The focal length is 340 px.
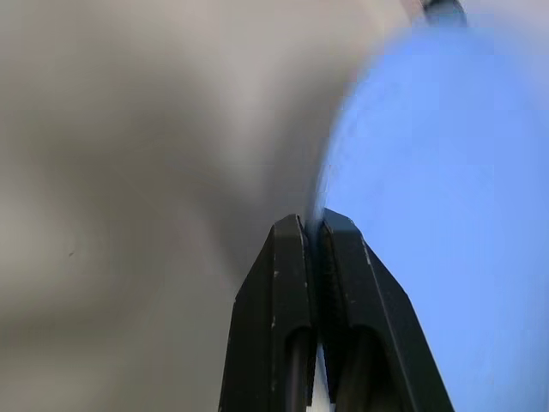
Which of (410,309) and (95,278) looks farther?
(95,278)

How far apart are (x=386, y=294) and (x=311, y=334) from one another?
17mm

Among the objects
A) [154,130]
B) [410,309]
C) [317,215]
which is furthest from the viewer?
[154,130]

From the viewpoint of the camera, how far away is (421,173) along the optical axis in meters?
0.14

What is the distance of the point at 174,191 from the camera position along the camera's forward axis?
0.388 ft

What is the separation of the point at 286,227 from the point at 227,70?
0.10 metres

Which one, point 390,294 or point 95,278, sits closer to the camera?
point 390,294

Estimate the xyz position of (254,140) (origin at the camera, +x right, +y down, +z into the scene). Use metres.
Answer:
(-0.007, -0.028, 0.152)

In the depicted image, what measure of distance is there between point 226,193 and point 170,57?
5.7cm

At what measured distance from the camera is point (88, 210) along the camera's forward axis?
0.329 feet

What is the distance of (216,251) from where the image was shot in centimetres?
12.3

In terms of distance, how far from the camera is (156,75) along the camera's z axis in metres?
0.12

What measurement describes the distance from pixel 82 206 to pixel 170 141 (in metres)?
0.04

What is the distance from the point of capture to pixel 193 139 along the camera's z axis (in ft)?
0.42

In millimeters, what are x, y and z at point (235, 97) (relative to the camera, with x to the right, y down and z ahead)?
(-15, -47, 151)

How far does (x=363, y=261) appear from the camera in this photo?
7.0cm

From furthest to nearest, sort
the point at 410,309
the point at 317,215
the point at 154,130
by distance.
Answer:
the point at 154,130 → the point at 317,215 → the point at 410,309

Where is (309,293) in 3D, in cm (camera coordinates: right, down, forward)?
(0.8, 1.8, 6.5)

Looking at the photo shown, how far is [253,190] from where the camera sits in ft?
0.47

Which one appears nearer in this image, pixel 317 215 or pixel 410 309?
pixel 410 309

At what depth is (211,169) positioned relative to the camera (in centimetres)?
13.2

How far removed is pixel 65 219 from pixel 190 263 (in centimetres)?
4.0

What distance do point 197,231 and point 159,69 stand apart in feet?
0.20
